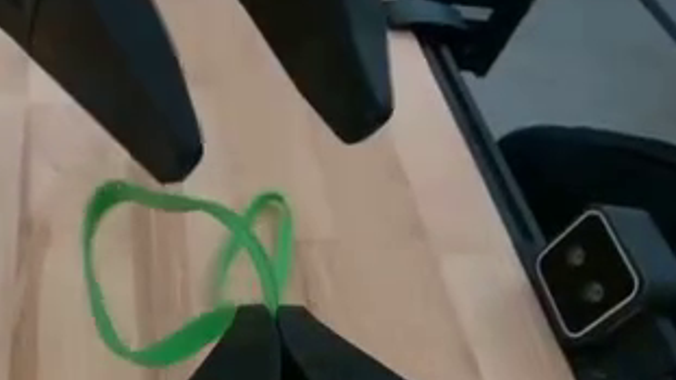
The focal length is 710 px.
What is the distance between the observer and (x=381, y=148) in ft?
1.241

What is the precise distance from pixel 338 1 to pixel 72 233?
0.198 metres

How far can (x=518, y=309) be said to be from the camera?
0.332 metres

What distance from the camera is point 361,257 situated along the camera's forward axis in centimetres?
32.3

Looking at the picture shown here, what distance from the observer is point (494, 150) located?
407mm

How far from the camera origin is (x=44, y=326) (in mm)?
248

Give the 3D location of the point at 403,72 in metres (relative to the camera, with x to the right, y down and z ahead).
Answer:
(0.036, -0.068, 0.431)

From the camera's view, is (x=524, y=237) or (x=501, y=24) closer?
(x=524, y=237)

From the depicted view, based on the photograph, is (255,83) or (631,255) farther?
(255,83)

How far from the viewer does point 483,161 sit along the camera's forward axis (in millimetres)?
398

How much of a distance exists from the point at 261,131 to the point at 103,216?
0.100 m

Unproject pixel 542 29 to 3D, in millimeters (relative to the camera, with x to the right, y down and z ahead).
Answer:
(595, -478, 2286)

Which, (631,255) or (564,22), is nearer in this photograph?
(631,255)

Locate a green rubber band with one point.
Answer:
(166, 274)

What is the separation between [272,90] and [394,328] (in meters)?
0.150

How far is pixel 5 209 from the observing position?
27.6cm

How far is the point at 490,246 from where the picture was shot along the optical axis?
0.354 metres

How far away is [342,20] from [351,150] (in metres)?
0.249
